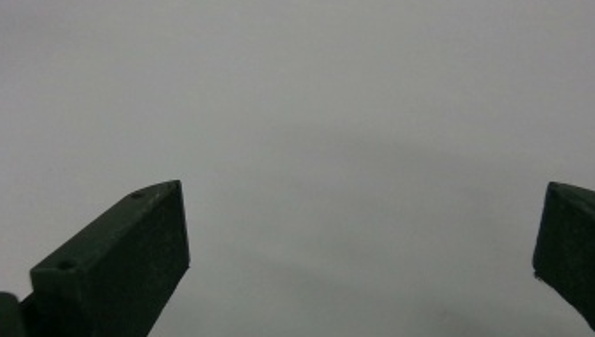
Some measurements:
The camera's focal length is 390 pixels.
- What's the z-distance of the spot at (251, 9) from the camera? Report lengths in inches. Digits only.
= 9.3
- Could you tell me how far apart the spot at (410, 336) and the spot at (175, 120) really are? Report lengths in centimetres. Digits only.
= 13.2
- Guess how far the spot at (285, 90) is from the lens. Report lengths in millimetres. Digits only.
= 187
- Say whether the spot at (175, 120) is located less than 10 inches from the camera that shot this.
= Yes
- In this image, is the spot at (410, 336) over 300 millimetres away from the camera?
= No
